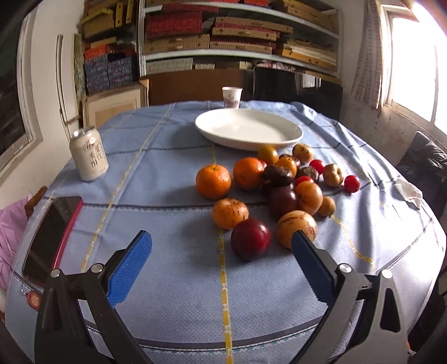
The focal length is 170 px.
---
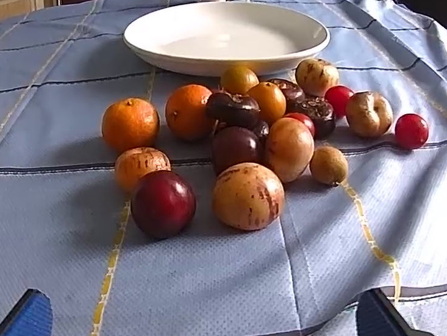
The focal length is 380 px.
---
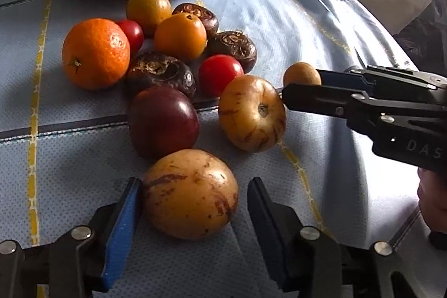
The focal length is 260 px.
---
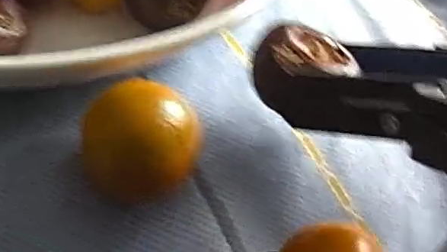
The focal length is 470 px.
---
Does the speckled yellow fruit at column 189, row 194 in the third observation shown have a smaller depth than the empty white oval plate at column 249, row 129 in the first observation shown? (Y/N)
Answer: Y
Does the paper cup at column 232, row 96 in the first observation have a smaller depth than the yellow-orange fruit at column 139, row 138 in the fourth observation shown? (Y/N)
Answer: N
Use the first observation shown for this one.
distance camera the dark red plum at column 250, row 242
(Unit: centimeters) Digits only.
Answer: 14.6
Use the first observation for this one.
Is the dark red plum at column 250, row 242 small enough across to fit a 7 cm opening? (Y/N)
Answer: Y
